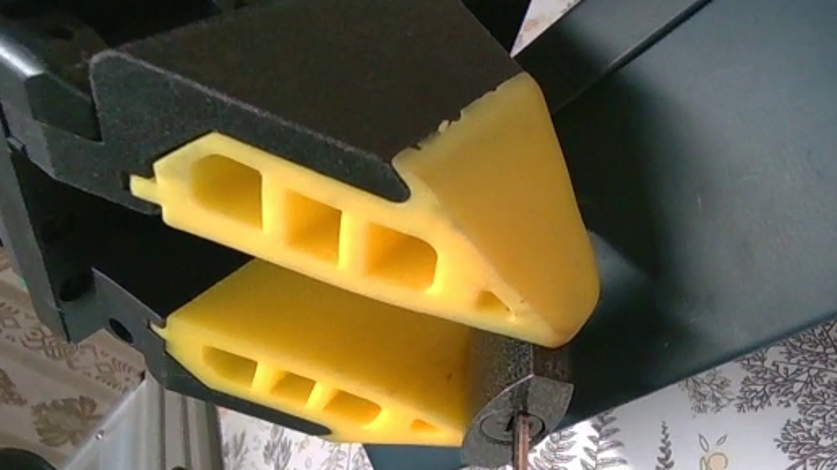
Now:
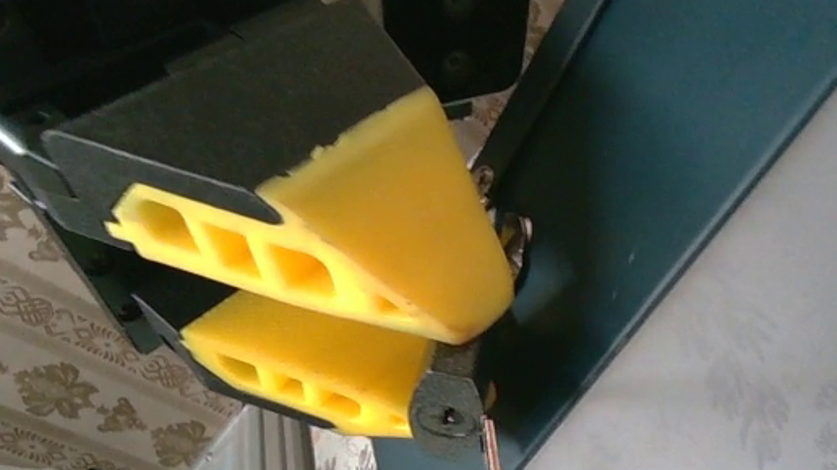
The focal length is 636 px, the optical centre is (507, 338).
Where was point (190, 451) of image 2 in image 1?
[78, 429]
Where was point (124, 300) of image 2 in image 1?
moved
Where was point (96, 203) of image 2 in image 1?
moved
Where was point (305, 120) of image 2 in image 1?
moved
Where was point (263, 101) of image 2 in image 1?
moved
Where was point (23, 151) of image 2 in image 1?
moved
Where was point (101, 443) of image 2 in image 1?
out of view
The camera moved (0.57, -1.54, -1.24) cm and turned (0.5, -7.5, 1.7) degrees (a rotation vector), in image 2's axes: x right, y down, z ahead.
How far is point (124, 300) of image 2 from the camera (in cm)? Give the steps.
Match in image 1: it moved, so can't triangulate
Depth ≈ 13.8 cm
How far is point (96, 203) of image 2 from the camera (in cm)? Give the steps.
Match in image 1: it moved, so can't triangulate
Depth ≈ 10.1 cm
